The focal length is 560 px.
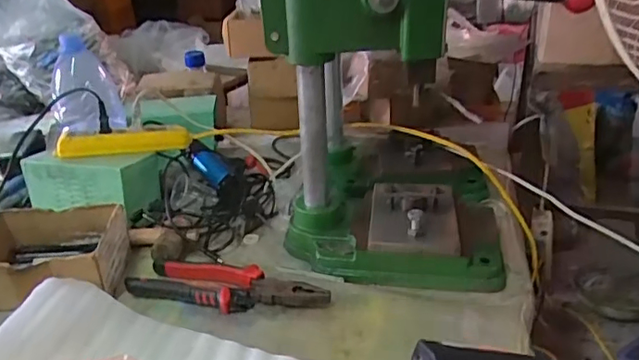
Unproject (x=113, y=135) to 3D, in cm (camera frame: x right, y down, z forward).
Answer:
(-29.3, -6.3, 77.6)

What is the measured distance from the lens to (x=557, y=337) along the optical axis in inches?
49.23

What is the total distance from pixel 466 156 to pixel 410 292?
306 millimetres

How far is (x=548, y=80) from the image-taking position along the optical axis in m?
1.052

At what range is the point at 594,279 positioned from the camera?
1.401m

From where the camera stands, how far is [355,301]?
596mm

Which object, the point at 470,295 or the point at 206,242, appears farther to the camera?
the point at 206,242

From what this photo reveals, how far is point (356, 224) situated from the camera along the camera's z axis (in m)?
0.748

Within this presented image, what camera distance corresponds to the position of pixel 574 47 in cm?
100.0

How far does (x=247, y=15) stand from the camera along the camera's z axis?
3.894 feet

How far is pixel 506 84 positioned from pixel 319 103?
1362 millimetres

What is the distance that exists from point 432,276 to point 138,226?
1.244 feet

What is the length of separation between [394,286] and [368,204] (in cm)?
15.1

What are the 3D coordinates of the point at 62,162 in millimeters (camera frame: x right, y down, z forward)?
(-349, -24, 735)

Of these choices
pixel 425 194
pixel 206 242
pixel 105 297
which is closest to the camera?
pixel 105 297

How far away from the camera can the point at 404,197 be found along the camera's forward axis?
0.689m

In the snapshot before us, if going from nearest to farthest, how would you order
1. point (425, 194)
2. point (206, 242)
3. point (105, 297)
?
point (105, 297) < point (425, 194) < point (206, 242)

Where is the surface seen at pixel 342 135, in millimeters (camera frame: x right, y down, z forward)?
(35, -71, 899)

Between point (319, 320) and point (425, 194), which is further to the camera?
point (425, 194)

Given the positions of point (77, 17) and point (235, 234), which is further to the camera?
point (77, 17)

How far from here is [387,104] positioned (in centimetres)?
109.1

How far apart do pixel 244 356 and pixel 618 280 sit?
1.195m

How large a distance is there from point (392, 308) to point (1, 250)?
1.596ft
